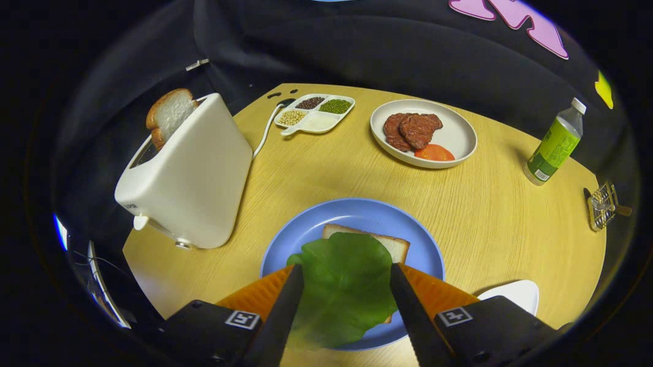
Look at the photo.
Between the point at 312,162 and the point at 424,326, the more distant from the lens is the point at 312,162.
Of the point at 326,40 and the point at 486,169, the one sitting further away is the point at 326,40.
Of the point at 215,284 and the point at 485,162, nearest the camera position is the point at 215,284.
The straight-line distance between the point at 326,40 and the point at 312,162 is 45 centimeters.
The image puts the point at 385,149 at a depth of 30 centimeters.
